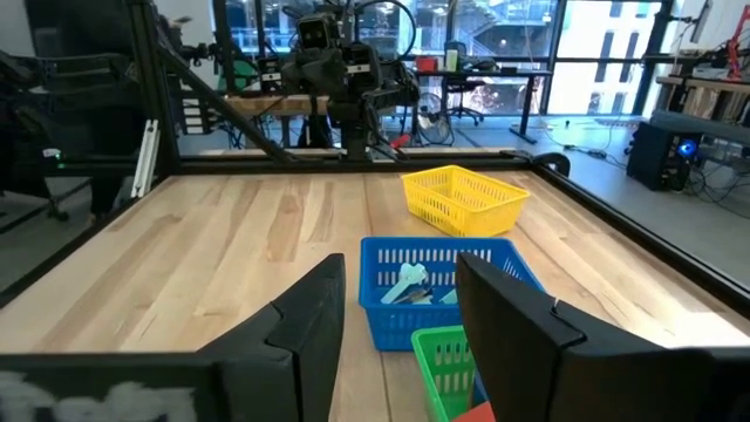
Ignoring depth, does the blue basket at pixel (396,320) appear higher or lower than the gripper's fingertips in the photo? Lower
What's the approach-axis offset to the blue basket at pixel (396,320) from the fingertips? About 15.9 cm
